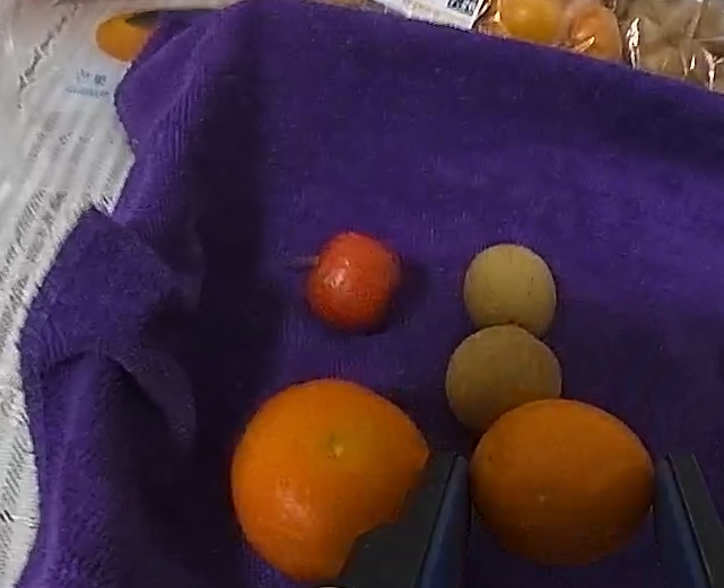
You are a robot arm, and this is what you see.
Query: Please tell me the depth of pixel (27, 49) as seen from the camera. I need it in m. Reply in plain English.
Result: Measured from the camera, pixel (27, 49) is 0.225 meters away.
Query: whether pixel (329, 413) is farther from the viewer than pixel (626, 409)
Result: No.
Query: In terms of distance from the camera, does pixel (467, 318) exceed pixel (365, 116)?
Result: No.
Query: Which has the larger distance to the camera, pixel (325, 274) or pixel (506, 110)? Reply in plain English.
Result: As for pixel (325, 274) and pixel (506, 110), the farther away is pixel (506, 110).
